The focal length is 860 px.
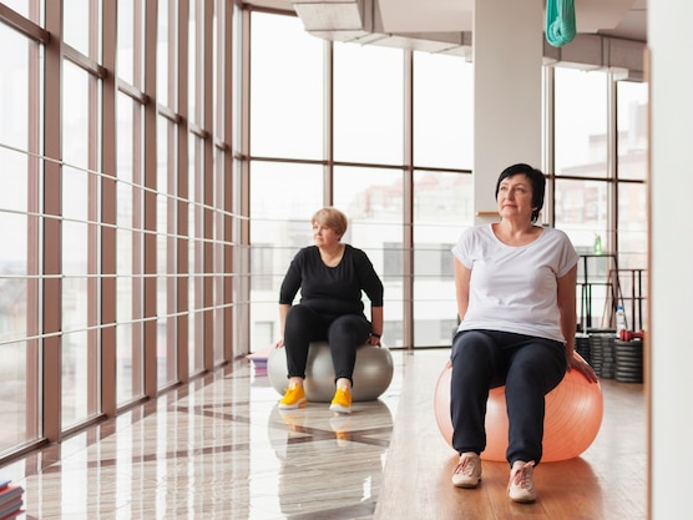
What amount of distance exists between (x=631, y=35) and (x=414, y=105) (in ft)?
8.25

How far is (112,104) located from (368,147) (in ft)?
13.4

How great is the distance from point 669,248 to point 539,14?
5.03 metres

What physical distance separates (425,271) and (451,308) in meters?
0.46

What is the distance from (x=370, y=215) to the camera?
8258 millimetres

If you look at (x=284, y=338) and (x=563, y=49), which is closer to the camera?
(x=284, y=338)

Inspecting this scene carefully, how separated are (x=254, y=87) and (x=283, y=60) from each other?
1.23ft

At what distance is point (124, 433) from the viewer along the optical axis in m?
3.81

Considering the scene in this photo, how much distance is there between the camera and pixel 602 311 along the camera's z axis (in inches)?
377

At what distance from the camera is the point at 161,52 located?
5.72m

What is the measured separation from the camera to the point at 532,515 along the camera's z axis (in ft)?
7.66

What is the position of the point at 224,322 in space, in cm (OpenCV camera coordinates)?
(-99, 51, 698)

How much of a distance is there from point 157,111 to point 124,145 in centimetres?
49

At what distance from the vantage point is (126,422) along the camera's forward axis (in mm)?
4117

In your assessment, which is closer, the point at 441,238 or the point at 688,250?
the point at 688,250

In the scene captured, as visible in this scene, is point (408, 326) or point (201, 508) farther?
point (408, 326)

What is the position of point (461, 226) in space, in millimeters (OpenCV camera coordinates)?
(1163, -340, 8680)

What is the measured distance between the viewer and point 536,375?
269 centimetres

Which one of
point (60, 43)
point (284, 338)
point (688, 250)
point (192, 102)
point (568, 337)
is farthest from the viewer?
point (192, 102)

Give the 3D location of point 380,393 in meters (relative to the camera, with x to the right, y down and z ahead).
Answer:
(0.18, 0.72, 4.63)

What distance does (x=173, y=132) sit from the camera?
5.83 m

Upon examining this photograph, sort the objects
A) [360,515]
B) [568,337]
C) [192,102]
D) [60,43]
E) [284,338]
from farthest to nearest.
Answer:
[192,102]
[284,338]
[60,43]
[568,337]
[360,515]

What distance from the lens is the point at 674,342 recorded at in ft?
3.16
